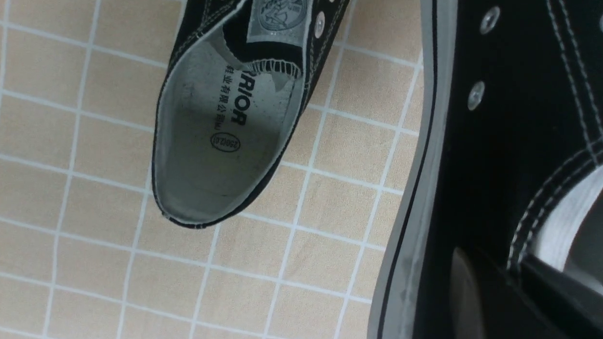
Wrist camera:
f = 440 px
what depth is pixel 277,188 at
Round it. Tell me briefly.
The camera sees pixel 277,188 at a depth of 28 centimetres.
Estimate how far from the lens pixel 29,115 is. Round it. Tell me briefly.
The distance from the camera to pixel 29,115 is 27 centimetres.
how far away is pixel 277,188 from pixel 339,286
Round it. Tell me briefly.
The distance separating pixel 339,286 and pixel 277,188 is roughly 8 centimetres.
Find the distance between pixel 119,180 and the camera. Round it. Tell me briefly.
In this image, the depth of pixel 119,180 is roughly 28 centimetres.
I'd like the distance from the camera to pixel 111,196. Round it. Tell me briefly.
Pixel 111,196 appears at a camera distance of 28 centimetres.
